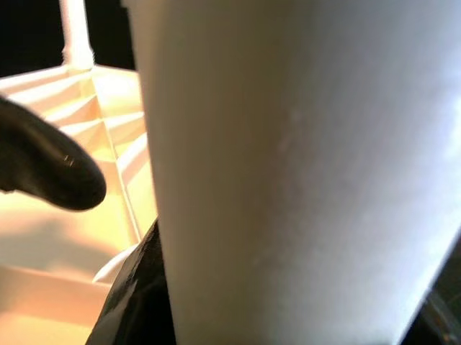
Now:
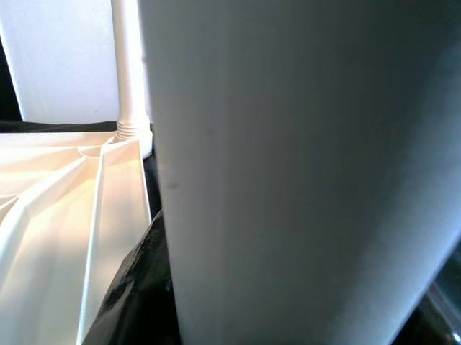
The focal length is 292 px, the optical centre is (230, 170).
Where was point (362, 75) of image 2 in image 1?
out of view
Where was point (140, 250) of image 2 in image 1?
on the gripper
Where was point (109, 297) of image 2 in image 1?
on the gripper
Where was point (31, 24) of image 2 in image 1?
out of view
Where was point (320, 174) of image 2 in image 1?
out of view
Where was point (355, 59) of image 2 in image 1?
out of view
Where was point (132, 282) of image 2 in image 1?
on the gripper
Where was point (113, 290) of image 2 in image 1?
on the gripper
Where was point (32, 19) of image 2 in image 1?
out of view
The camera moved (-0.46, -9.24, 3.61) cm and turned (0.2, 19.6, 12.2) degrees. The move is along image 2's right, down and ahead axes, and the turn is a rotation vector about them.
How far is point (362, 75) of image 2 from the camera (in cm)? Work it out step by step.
In image 1: out of view, so can't triangulate
Estimated depth ~ 4.2 cm
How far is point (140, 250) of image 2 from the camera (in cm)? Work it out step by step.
In image 1: it moves with the camera, so can't triangulate
Estimated depth ~ 6.6 cm
